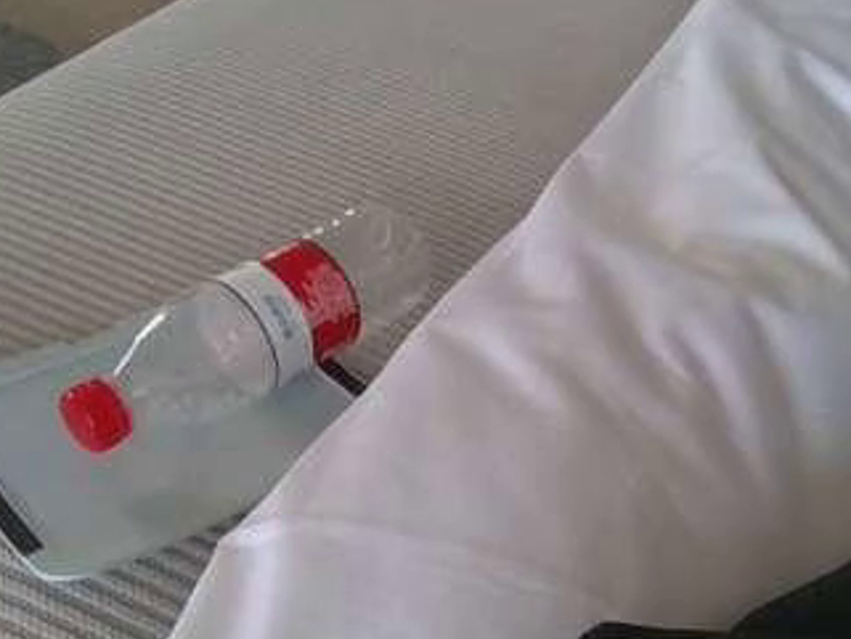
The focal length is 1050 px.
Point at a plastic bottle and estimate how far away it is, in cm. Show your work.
Position in the image: (269, 319)
Endpoints: (217, 279), (272, 388)
Apparent span = √((272 - 217)² + (388 - 279)²) = 122 px
True span ≈ 5.8 cm
Distance = focal length × true span / apparent span = 1050 × 5.8 / 122 = 49.9 cm
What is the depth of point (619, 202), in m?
0.474
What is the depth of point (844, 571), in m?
0.287
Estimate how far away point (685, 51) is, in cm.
62.2
